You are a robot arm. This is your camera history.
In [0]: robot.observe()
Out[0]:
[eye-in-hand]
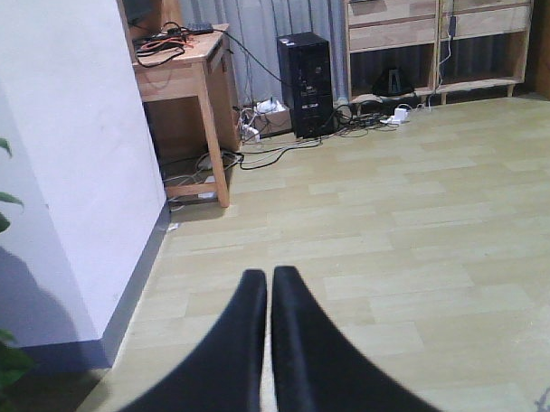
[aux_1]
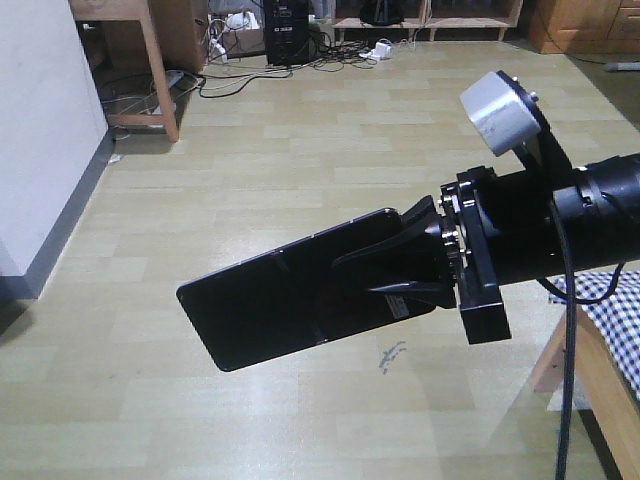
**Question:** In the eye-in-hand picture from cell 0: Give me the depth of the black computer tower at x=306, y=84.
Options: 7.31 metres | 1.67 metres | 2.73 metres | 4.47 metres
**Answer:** 2.73 metres

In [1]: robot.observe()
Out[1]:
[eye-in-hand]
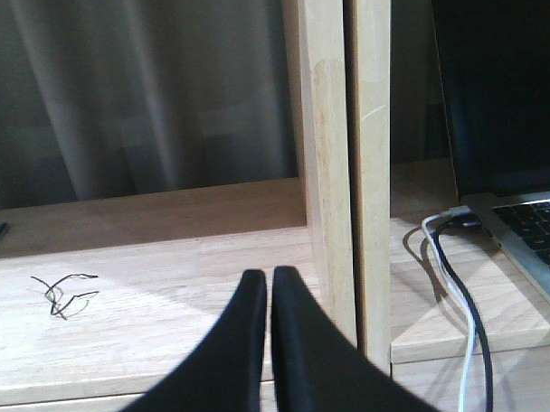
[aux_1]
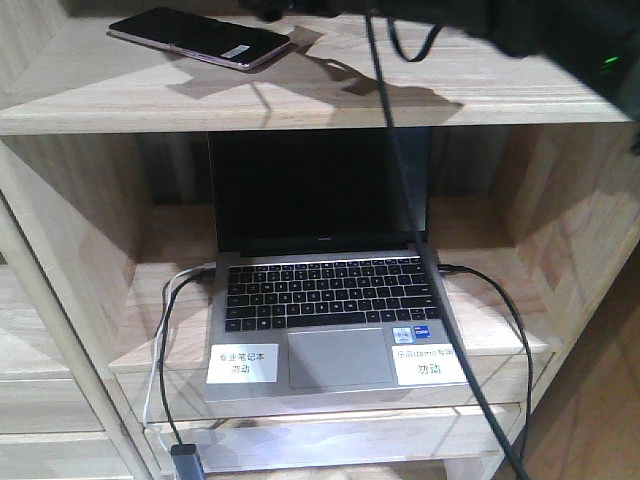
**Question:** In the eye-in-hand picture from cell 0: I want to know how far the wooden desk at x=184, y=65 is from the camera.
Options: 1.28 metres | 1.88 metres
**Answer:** 1.88 metres

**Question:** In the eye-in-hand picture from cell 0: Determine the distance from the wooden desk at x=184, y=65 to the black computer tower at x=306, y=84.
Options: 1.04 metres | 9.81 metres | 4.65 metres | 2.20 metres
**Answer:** 1.04 metres

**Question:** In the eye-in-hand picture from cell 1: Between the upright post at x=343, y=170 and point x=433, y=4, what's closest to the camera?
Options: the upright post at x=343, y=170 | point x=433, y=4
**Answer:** the upright post at x=343, y=170

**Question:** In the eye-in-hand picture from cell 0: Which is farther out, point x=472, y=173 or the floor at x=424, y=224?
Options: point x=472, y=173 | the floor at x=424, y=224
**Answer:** point x=472, y=173

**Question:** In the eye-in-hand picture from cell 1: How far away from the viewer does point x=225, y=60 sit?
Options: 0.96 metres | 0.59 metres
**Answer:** 0.59 metres

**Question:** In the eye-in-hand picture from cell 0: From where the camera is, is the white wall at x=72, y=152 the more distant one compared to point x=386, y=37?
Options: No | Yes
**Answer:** No

